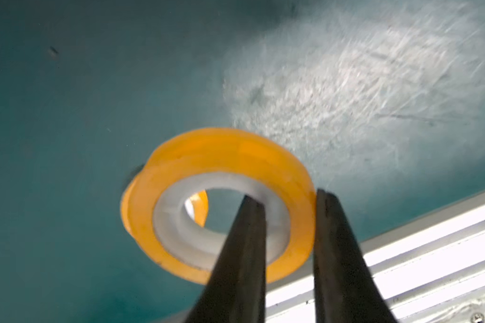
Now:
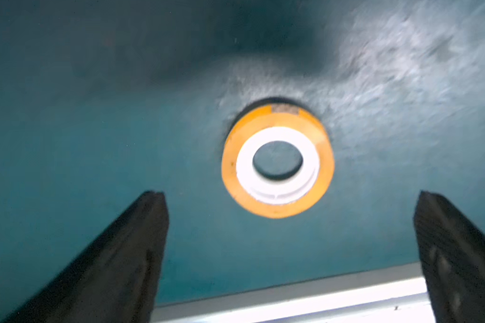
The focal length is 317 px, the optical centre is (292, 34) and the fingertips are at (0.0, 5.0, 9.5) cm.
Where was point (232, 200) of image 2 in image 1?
[157, 266]
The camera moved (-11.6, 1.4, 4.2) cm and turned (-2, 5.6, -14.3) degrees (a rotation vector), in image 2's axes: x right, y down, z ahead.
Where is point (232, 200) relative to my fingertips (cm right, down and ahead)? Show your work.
Match in image 1: (157, 266)
Lens distortion: small
Without the rotation = (157, 266) rotated by (2, -5.6, 14.3) degrees = (68, 217)
Parallax in x = 68 - 232 = -164 px
Pixels from centre = 68 - 292 = -224 px
Depth = (focal length * move right - pixels from centre * move ahead) / parallax = (317 * (-11.6) - (-224) * 4.2) / (-164) = (-3677.2 - (-940.8)) / (-164) = -2736.4 / (-164) = 16.7 cm
Right of the camera ~ -3.2 cm
Down from the camera ~ 8.2 cm
Offset = (right, down, depth) - fingertips = (-3.2, 8.2, 16.7) - (0.0, 5.0, 9.5) = (-3.2, 3.2, 7.2) cm
Between the fingers? no
